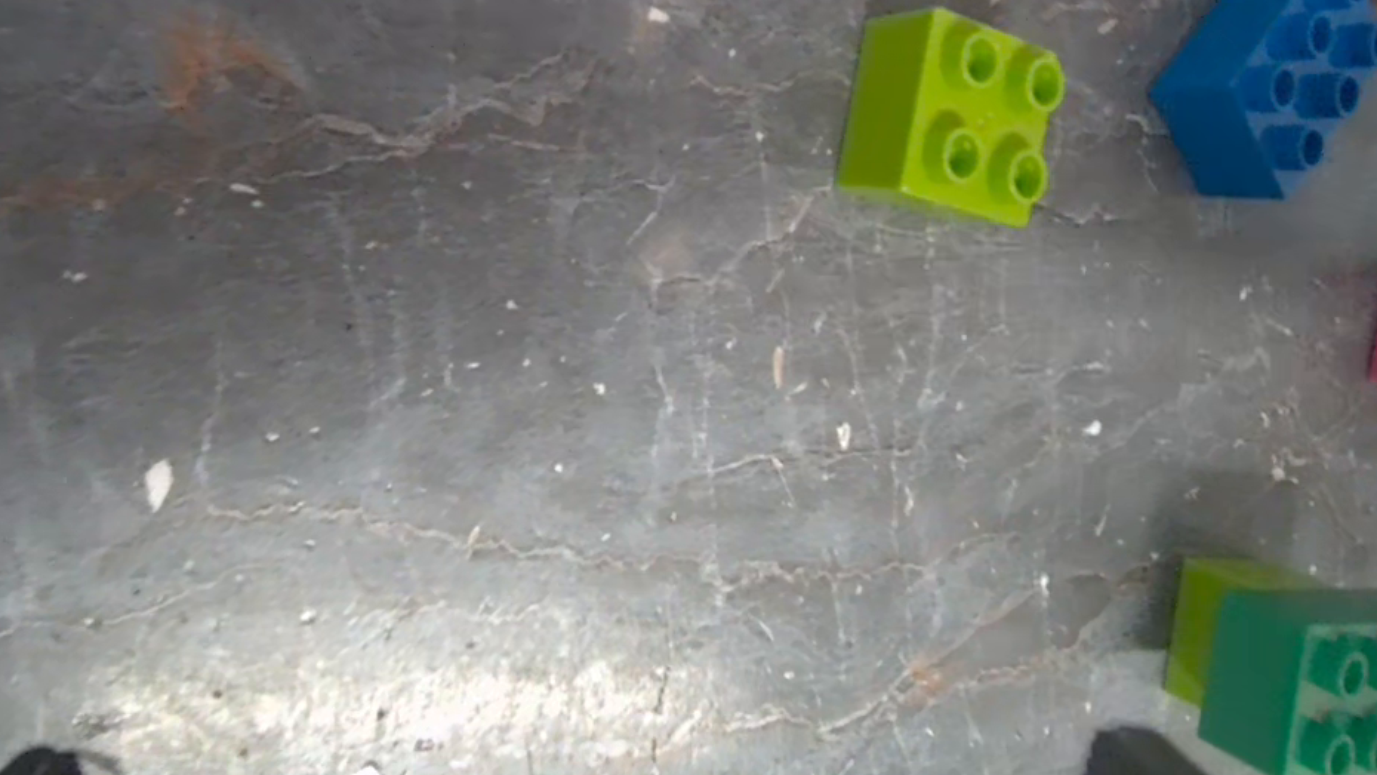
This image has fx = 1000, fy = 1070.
Trimming a strip off just one side edge, which side, left or right, would you crop to cut out the blue brick at pixel column 1254, row 94 but keep the lime brick at pixel column 958, row 94?
Right
Suppose someone rolled the lime brick at pixel column 958, row 94 directly at the blue brick at pixel column 1254, row 94. Would it head toward the left or right of the photo?
Right
